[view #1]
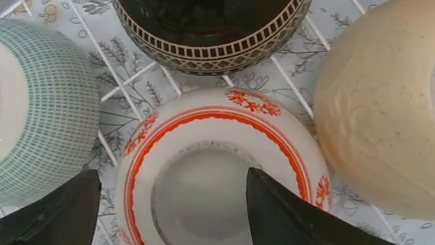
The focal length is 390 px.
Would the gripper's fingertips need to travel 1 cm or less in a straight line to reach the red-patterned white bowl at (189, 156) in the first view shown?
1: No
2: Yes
1
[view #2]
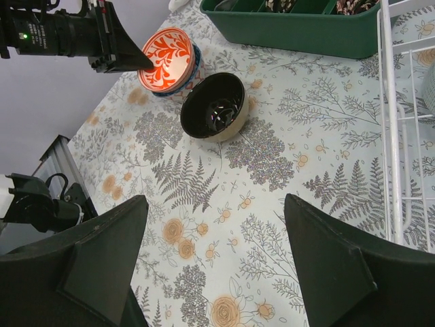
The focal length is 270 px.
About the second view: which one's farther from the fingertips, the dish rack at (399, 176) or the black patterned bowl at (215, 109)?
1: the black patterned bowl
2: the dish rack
1
